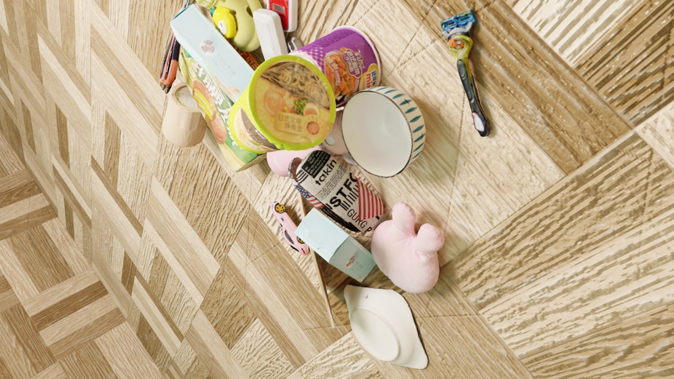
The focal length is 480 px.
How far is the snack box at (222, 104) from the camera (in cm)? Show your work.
Edge pixels: (180, 49), (249, 166)
Actual size ≈ 24.8 cm
Size in pixels = √((249 - 180)² + (166 - 49)²) = 136 px
Distance = focal length · actual size / size in pixels = 480 · 24.8 / 136 = 87.5 cm
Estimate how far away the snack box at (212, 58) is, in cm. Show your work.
Edge pixels: (176, 14), (246, 88)
Actual size ≈ 16.3 cm
Size in pixels = √((246 - 176)² + (88 - 14)²) = 102 px
Distance = focal length · actual size / size in pixels = 480 · 16.3 / 102 = 76.7 cm
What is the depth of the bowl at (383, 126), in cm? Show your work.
Edge pixels: (383, 86), (383, 177)
Actual size ≈ 12.0 cm
Size in pixels = 177 - 86 = 91 px
Distance = focal length · actual size / size in pixels = 480 · 12.0 / 91 = 63.3 cm
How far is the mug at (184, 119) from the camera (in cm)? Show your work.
Edge pixels: (183, 82), (183, 147)
Actual size ≈ 12.9 cm
Size in pixels = 147 - 82 = 65 px
Distance = focal length · actual size / size in pixels = 480 · 12.9 / 65 = 95.3 cm
